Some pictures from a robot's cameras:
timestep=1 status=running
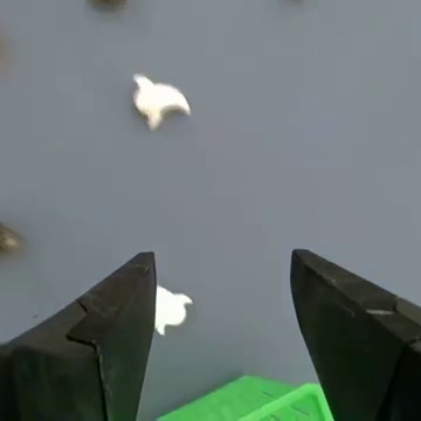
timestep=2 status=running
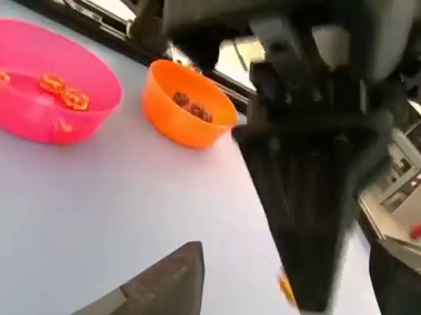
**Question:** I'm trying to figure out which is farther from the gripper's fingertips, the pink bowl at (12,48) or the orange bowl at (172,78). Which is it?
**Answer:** the orange bowl

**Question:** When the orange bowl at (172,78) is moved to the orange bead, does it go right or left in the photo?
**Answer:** left

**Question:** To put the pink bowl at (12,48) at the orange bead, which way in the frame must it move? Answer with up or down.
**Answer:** down

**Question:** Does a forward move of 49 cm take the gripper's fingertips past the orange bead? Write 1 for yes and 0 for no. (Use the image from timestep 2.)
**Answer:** 1

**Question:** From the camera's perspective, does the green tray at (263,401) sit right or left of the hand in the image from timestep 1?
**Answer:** right

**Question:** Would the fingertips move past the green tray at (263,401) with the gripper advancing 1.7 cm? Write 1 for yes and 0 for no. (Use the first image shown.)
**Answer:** 0

